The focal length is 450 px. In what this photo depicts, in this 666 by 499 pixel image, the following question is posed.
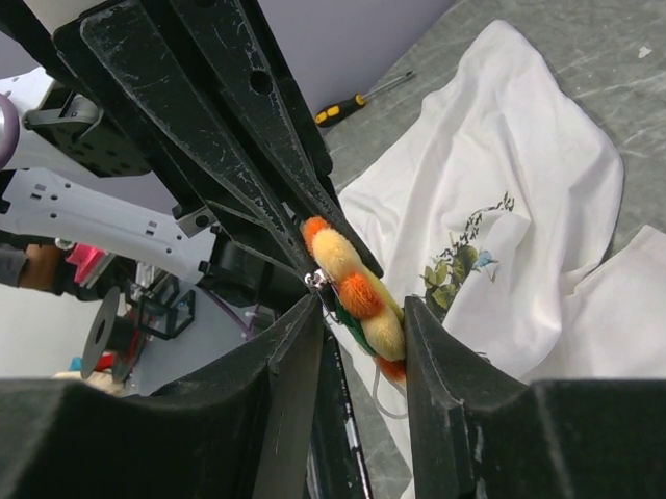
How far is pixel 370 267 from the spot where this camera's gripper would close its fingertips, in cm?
1.5

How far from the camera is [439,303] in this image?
448 millimetres

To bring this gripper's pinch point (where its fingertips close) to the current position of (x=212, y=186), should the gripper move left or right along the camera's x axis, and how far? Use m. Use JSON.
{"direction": "left", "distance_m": 0.060}

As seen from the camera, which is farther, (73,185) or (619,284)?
(73,185)

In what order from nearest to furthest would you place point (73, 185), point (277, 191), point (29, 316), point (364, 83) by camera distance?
point (277, 191) < point (73, 185) < point (364, 83) < point (29, 316)

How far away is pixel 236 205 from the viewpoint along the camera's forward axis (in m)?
0.19

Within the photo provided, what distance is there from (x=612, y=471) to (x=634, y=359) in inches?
13.34

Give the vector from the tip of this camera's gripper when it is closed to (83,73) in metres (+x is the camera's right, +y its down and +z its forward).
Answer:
(-0.095, -0.079, 0.015)

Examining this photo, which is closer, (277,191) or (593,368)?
(277,191)

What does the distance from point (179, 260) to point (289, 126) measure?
1.245 feet

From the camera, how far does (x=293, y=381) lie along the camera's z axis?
0.305 feet

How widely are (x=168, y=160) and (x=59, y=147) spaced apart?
0.533ft

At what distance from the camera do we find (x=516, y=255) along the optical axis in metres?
0.38

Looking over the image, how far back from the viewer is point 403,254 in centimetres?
50.3

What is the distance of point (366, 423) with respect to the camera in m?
0.46

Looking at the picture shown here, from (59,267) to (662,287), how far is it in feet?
5.16

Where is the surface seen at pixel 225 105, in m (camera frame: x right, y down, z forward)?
(-0.038, -0.052, 0.166)

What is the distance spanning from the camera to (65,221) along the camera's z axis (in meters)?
0.46

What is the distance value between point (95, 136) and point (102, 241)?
228mm

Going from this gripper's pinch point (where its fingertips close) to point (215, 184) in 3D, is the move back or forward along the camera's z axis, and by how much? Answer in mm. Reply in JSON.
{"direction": "forward", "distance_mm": 45}

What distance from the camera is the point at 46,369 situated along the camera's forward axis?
2.35 metres

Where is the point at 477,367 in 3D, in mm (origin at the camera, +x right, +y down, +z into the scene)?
(27, 22, 82)

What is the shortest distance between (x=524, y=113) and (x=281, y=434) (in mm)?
466

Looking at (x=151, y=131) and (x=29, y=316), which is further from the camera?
(x=29, y=316)

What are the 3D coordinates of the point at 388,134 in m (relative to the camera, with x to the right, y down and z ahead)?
(0.080, -0.162, 0.633)

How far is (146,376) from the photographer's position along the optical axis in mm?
900

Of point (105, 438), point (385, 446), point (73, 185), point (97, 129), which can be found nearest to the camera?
point (105, 438)
